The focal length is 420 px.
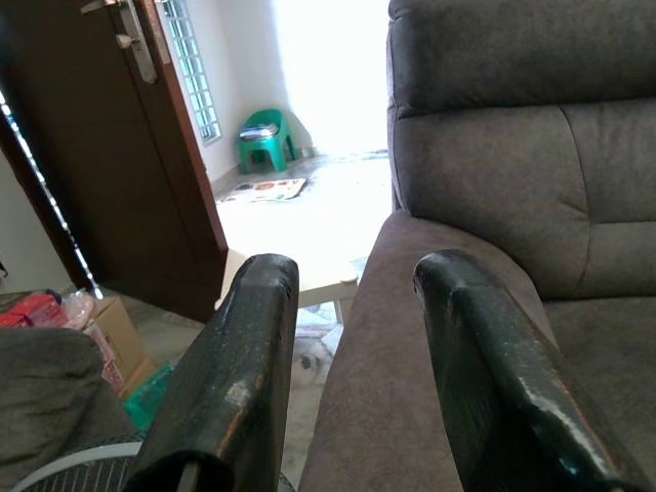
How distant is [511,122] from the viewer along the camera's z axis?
26.73 inches

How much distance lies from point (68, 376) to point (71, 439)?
0.261 feet

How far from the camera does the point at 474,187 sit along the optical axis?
2.257 feet

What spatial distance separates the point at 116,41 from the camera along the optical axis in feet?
3.427

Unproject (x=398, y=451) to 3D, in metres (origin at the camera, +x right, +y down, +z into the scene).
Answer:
(0.055, 0.172, 0.338)

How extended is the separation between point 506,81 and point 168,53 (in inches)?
31.76

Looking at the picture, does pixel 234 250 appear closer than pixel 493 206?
No

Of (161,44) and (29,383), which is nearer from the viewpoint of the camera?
(29,383)

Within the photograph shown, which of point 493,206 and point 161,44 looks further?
point 161,44

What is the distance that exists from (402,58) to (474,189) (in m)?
0.259

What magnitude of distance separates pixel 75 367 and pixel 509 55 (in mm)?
788

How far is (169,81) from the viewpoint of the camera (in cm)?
103.7

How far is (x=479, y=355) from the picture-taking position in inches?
2.53

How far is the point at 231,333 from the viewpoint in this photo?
64mm

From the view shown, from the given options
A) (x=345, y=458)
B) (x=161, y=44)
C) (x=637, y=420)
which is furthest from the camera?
(x=161, y=44)

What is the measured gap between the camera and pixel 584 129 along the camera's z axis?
65.7 centimetres

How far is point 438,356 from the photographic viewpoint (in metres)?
0.086

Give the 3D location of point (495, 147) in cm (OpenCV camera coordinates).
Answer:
(27.1, -15.6, 67.9)

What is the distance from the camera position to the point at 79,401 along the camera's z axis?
0.555 m

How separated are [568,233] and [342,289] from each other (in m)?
0.493

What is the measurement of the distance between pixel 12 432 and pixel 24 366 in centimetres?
8.4

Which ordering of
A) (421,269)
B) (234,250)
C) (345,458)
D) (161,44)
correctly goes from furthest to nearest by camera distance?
1. (234,250)
2. (161,44)
3. (345,458)
4. (421,269)

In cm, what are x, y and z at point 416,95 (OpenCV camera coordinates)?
(14.9, -25.5, 71.9)
